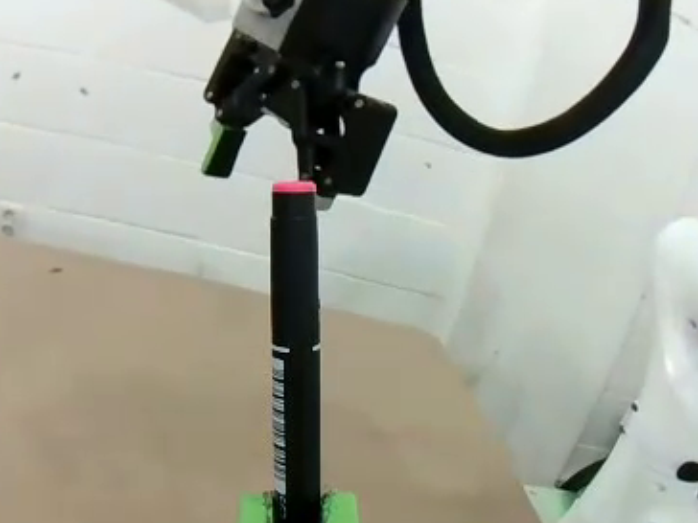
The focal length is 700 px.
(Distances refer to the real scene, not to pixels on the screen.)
what is distance between the spot at (610, 152) and the spot at (169, 60) 113 centimetres.
The spot at (100, 173) vs the spot at (325, 136), which is nearer the lens? The spot at (325, 136).
Camera-to-spot at (208, 29) range? 154 centimetres.
For my depth test, please say which of the spot at (169, 60) and the spot at (564, 227) is the farther object. The spot at (564, 227).
How far is the spot at (610, 152) from where the picture was taken? 173 centimetres.
How far is the spot at (152, 248) from where the picture was taken? 171 centimetres.
